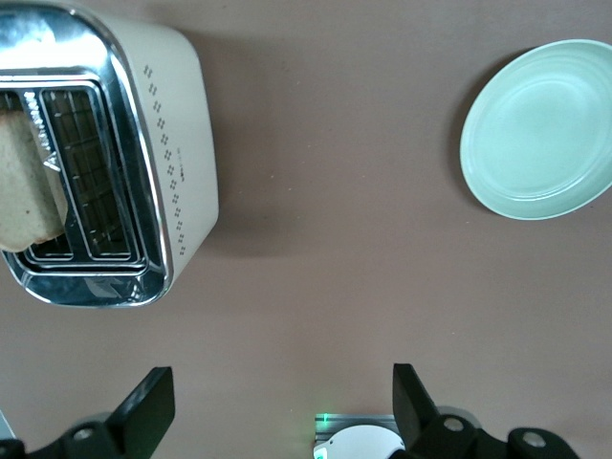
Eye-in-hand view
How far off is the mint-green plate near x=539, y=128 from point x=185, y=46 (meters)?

0.407m

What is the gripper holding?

Nothing in view

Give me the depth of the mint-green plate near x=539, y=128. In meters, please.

0.429m

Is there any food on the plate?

No, the plate is empty.

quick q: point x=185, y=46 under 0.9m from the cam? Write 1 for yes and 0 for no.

1

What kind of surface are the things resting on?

They are on a plain, smooth, greyish-brown surface.

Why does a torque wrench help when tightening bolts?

It lets you tighten a bolt to a set torque, so it ends up neither too loose nor too tight.

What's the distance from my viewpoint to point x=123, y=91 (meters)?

0.265m

